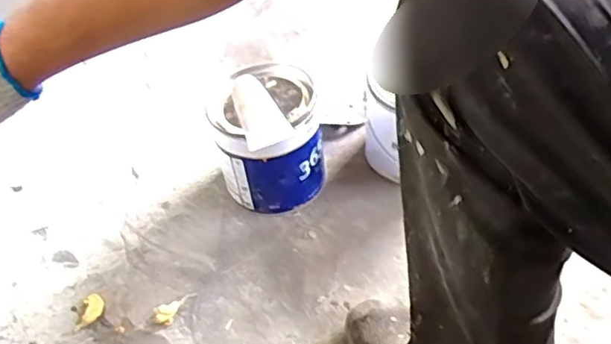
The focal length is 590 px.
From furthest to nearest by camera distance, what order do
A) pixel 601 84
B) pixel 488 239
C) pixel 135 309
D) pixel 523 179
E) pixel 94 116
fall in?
pixel 94 116
pixel 135 309
pixel 488 239
pixel 523 179
pixel 601 84

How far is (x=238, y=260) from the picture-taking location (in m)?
0.80

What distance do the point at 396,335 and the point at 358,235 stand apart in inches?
7.00

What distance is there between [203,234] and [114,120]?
28.8 centimetres

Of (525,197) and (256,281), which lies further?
(256,281)

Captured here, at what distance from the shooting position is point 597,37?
12.51 inches

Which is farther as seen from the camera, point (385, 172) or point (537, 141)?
point (385, 172)

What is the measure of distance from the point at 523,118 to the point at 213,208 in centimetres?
59.2

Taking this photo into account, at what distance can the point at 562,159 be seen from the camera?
341mm

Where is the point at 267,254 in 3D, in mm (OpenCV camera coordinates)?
(-51, 111, 798)

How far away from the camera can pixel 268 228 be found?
2.715 feet

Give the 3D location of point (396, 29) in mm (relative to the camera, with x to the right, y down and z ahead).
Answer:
(56, -87, 358)

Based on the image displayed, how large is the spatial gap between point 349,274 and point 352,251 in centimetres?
3.9

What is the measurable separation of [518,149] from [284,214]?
514 millimetres

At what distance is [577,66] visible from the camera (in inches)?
12.53

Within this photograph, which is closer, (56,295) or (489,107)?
(489,107)

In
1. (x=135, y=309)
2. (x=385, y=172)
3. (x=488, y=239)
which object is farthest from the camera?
(x=385, y=172)

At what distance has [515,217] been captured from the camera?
1.273 ft

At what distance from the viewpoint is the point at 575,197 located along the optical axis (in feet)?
1.15

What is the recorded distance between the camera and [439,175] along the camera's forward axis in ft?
1.32

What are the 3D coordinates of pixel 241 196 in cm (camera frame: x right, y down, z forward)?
(-9.0, 3.5, 82.9)

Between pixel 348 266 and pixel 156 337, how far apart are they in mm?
256

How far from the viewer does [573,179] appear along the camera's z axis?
1.128 feet
